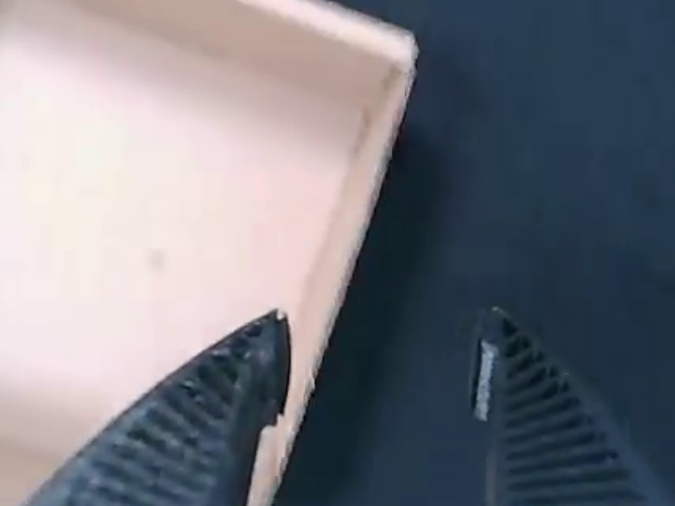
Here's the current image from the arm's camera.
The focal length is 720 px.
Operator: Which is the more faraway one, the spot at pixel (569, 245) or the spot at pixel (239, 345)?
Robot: The spot at pixel (569, 245).
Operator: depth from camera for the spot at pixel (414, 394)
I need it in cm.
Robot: Approximately 23.3 centimetres.
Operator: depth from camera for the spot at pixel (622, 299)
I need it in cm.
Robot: Approximately 24.0 centimetres.
